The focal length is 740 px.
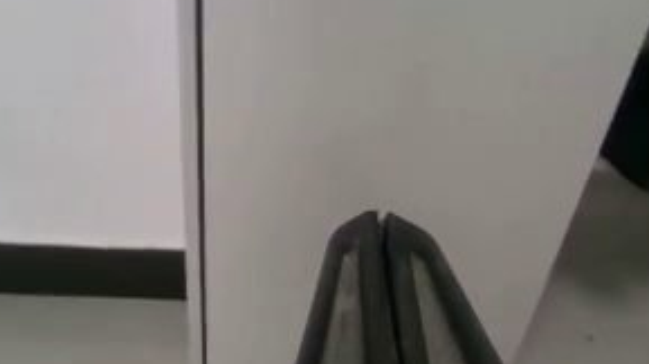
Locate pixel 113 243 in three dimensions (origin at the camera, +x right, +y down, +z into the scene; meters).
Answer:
(-0.205, 0.060, 0.712)

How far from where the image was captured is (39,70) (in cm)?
61.5

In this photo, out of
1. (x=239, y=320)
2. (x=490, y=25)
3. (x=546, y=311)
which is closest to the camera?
(x=490, y=25)

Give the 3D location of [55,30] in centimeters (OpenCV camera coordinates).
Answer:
(-21.3, -11.8, 59.7)

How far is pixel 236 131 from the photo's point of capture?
365mm

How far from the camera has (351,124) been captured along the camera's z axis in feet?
1.22

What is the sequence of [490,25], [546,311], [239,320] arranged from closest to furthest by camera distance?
[490,25]
[239,320]
[546,311]

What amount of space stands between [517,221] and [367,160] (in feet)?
0.33

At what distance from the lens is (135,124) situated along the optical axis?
0.65 meters

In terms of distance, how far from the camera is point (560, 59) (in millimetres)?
364

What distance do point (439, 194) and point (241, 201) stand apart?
0.349 feet

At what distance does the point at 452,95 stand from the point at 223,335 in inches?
7.97

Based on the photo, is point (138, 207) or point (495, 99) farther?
point (138, 207)

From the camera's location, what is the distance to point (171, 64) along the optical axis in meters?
0.62

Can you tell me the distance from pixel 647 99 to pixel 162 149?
0.39 metres

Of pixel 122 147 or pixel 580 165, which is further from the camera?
pixel 122 147

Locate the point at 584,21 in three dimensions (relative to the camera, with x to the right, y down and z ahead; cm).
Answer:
(12.1, -7.4, 35.4)

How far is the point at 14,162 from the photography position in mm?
660

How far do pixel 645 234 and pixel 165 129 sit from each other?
462 millimetres

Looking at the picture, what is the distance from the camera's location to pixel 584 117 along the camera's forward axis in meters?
0.39

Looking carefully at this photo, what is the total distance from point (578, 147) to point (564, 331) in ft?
0.88

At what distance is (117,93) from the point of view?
24.81 inches
